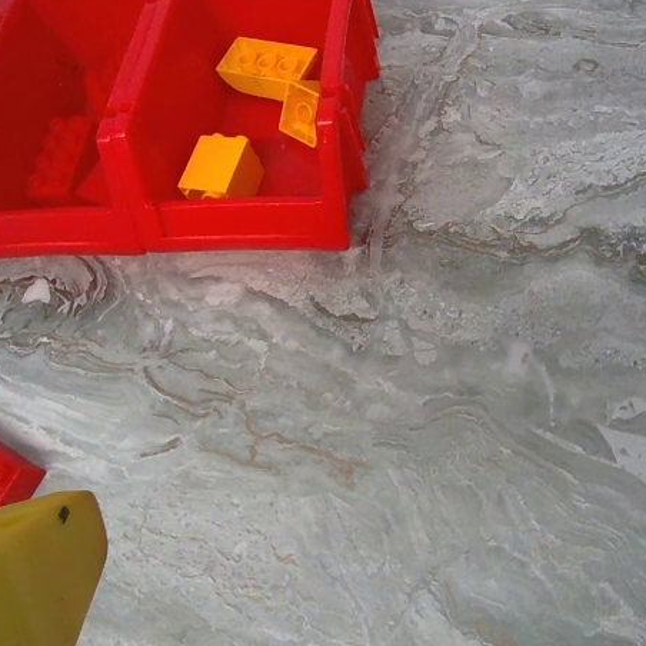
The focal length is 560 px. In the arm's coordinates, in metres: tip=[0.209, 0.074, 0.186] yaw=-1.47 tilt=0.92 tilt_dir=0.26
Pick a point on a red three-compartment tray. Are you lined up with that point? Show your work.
Red three-compartment tray: at (66, 95)
Going straight down, the gripper lands at: (463, 553)
Error right in the picture: about -0.252 m
Error up in the picture: about 0.307 m
Picture right, in the arm's axes = (cos(yaw), sin(yaw)) = (cos(-1.47), sin(-1.47)) = (0.101, -0.995)
Picture up, in the arm's axes = (-sin(yaw), cos(yaw)) = (0.995, 0.101)
Move = error right * picture right + error up * picture up = -0.252 * (0.101, -0.995) + 0.307 * (0.995, 0.101) = (0.280, 0.282) m
Target = tip + move = (0.209, 0.074) + (0.280, 0.282) = (0.489, 0.356) m
Distance to move = sqrt(0.280^2 + 0.282^2) = 0.397 m
Lined up (within 0.02 m)? 0.397 >= 0.02, so no
